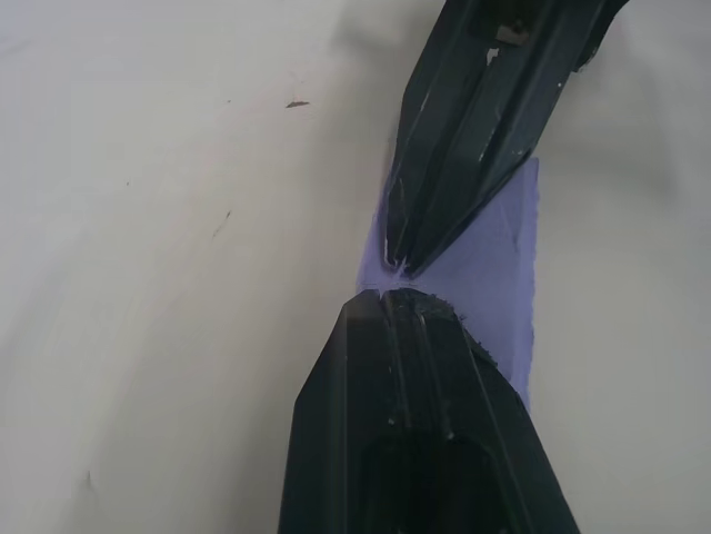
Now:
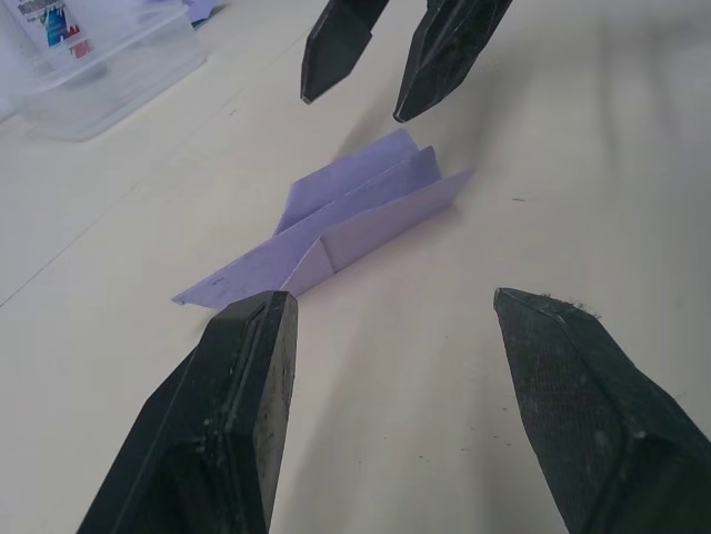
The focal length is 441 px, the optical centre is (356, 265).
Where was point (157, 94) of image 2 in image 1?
out of view
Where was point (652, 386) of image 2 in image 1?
on the gripper
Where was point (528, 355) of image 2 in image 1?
on the gripper
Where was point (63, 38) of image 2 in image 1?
out of view
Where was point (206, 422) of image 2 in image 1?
on the gripper
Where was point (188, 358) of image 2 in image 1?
on the gripper
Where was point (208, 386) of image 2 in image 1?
on the gripper
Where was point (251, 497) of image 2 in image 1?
on the gripper
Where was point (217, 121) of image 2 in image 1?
out of view
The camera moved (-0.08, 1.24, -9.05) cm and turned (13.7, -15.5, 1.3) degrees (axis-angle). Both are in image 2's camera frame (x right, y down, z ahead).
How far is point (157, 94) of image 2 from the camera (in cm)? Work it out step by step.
Match in image 1: out of view, so can't triangulate
Depth ≈ 50.5 cm
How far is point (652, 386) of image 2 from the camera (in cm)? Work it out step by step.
Match in image 1: it moves with the camera, so can't triangulate
Depth ≈ 6.2 cm
